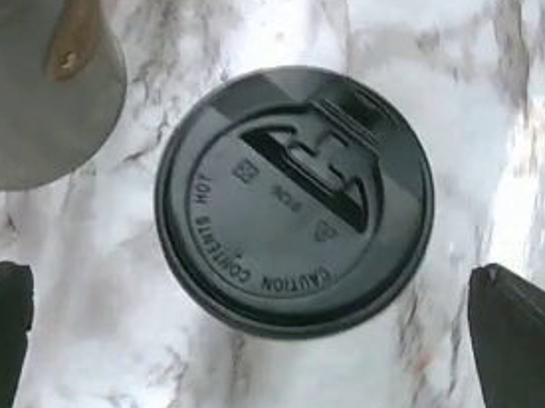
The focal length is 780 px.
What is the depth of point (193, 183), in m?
0.242
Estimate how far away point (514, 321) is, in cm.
12.3
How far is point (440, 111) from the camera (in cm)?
37.4
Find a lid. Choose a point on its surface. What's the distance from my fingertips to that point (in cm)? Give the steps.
Where the fingertips would meet: pixel (247, 285), depth ≈ 14.9 cm
Lid: pixel (292, 201), depth ≈ 23.8 cm
Ahead = object depth - fingertip depth = 23.8 - 14.9 = 8.9 cm
Right of the fingertips ≈ 1.0 cm
Down from the fingertips ≈ -1.5 cm
Straight-line distance = sqrt(ahead^2 + right^2 + down^2) = sqrt(8.9^2 + 1.0^2 + (-1.5)^2) = 9.1 cm
